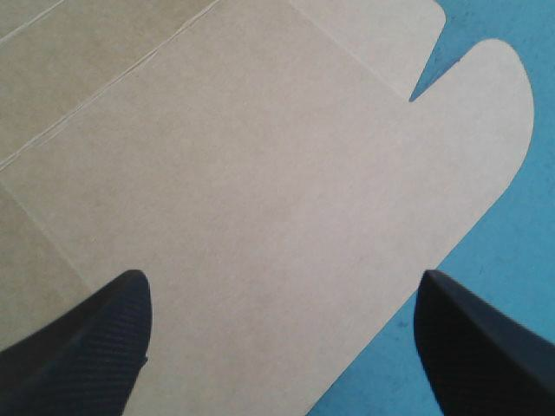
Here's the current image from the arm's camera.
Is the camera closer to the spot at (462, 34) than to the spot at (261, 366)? no
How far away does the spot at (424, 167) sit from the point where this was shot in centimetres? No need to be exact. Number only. 34
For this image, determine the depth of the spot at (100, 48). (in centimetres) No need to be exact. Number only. 36
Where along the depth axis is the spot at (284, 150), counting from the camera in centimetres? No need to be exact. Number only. 34
